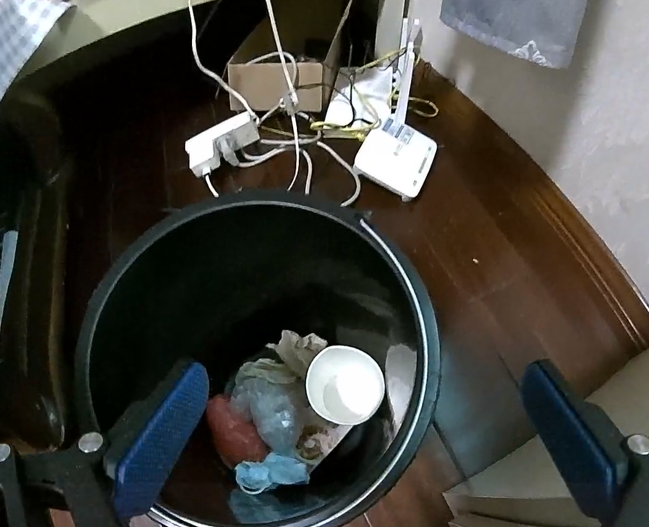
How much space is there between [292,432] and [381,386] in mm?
99

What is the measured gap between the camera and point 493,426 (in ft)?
1.291

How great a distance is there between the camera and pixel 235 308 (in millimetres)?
371

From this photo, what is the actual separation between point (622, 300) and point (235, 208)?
51.7 centimetres

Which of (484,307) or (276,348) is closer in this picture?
(276,348)

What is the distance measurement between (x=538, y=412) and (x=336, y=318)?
11.23 inches

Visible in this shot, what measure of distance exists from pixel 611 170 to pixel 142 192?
742mm

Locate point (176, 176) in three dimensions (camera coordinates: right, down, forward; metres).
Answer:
(-0.268, -0.154, 0.630)

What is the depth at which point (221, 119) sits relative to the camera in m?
0.710

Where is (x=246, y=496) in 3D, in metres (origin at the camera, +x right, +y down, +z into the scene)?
(-0.082, 0.228, 0.315)

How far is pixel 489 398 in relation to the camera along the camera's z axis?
41.3 cm

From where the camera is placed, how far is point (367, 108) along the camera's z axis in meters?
0.667

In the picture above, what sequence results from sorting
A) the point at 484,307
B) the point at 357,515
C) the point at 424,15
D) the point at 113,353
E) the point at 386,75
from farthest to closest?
the point at 386,75
the point at 424,15
the point at 484,307
the point at 113,353
the point at 357,515

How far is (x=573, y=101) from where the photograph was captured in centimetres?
39.5

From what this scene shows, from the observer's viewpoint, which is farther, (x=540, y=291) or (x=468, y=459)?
(x=540, y=291)

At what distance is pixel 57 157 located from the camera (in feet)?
1.730

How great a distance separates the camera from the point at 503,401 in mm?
409

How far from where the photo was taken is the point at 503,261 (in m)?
0.511

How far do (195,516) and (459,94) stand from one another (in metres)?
0.735

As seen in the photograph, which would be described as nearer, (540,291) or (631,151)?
(631,151)

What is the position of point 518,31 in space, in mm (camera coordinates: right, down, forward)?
(164, -203, 250)

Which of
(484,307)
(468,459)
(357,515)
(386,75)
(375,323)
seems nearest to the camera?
(357,515)

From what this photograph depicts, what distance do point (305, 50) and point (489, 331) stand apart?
27.97 inches
